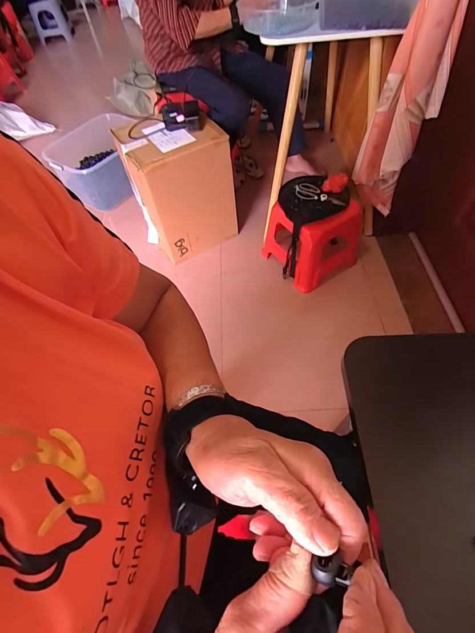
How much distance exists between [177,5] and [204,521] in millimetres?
1522

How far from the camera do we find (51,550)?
0.165m

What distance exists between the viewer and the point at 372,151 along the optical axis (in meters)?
1.141

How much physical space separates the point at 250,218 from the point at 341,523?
150.1 cm

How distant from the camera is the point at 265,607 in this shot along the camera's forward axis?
0.164 meters

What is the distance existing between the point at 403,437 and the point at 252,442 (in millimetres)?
434

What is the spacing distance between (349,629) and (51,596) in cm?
14.6

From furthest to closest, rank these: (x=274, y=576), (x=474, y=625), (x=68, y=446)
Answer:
(x=474, y=625)
(x=68, y=446)
(x=274, y=576)

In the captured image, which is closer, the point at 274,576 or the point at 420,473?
the point at 274,576

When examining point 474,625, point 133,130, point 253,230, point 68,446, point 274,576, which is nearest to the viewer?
point 274,576

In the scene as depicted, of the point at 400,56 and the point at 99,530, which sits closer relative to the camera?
the point at 99,530

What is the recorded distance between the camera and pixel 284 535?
0.211m

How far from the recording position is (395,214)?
1399 millimetres

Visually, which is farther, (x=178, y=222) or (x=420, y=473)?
(x=178, y=222)

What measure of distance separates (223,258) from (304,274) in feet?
1.303

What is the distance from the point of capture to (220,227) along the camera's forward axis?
1.414 meters

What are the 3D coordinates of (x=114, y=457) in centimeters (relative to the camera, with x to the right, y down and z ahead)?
(-8.3, 9.5, 21.7)

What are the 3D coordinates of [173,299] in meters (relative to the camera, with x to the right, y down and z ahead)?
(-0.071, -0.019, 0.355)

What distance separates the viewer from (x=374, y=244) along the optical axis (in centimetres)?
138.5

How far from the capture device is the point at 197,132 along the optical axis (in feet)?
3.793

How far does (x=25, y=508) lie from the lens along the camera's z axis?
16.2 centimetres

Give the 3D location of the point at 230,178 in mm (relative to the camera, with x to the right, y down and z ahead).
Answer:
(-29, -554, 1284)

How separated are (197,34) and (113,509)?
1.450 m
